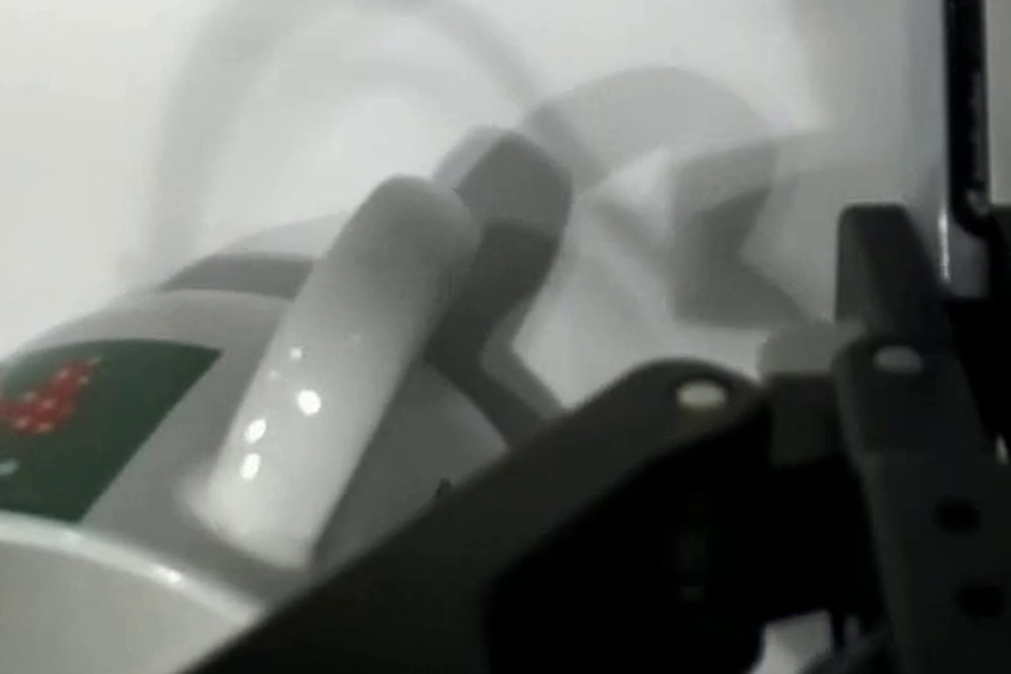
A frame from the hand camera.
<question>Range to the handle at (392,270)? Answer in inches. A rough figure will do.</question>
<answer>7 in</answer>
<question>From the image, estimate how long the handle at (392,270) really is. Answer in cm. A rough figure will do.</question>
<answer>5 cm</answer>
